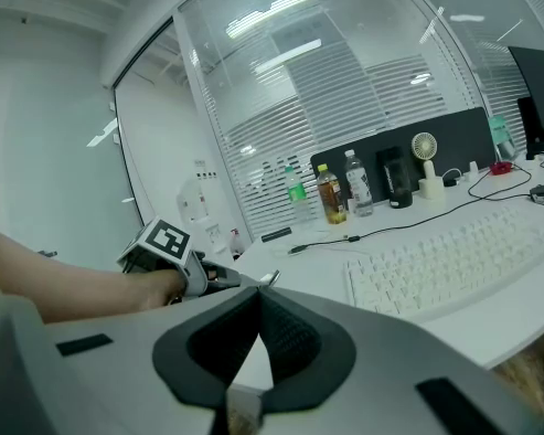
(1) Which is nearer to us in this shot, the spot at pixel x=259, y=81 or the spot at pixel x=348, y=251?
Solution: The spot at pixel x=348, y=251
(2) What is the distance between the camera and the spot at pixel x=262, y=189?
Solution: 744 mm
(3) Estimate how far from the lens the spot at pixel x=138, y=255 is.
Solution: 169 mm
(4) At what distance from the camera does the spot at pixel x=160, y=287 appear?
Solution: 164 mm
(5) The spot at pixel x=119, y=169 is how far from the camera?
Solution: 968 mm
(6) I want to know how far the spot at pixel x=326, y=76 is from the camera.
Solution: 551 mm
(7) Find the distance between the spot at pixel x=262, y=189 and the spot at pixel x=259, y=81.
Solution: 511 mm
